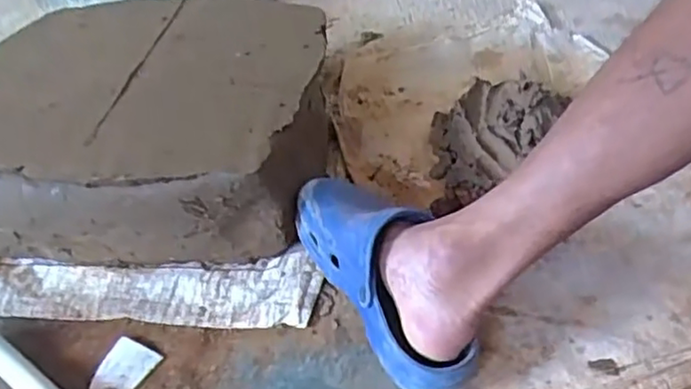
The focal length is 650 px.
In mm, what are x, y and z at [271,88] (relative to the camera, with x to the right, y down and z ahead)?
(-82, -118, 731)

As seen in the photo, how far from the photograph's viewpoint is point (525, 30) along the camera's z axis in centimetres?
105.5

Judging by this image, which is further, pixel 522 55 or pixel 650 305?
pixel 522 55

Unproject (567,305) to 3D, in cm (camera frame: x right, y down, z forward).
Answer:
(21.9, 11.0, 63.1)

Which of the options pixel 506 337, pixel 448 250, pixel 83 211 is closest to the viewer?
pixel 448 250

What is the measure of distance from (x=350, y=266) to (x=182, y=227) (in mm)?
189

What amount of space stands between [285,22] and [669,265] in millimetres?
526

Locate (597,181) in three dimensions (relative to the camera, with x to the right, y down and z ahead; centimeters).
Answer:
(20.0, -1.0, 50.7)

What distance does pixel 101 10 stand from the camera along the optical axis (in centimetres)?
89.4

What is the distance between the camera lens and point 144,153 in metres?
0.665

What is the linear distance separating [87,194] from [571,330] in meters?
0.489

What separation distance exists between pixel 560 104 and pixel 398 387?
0.364 m

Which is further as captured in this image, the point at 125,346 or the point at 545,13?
the point at 545,13

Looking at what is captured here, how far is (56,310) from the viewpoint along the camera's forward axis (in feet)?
2.367

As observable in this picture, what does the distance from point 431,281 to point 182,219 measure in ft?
0.887

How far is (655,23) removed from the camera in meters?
0.500

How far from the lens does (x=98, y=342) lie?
2.237 ft

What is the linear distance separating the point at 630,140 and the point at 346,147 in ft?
1.485

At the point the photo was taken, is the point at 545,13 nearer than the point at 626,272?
No

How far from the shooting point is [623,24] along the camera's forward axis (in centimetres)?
107.8

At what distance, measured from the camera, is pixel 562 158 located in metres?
0.524

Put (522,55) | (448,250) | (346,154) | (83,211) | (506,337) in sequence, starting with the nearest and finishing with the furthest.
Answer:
(448,250) < (506,337) < (83,211) < (346,154) < (522,55)

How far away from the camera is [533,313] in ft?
2.076
